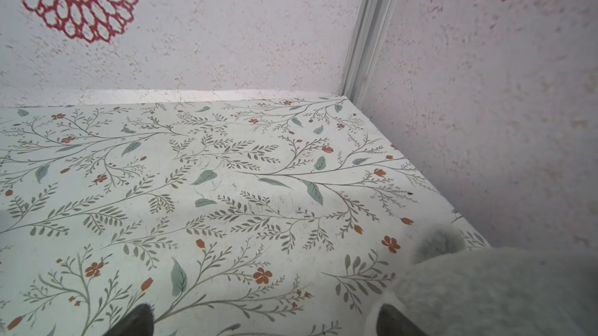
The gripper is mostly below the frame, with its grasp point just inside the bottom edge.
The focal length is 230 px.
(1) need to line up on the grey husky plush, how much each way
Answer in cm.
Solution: You point straight at the grey husky plush after moving 8.5 cm to the right and 1.6 cm up.
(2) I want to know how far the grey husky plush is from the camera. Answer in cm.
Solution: Relative to the camera, the grey husky plush sits at a depth of 8.2 cm.
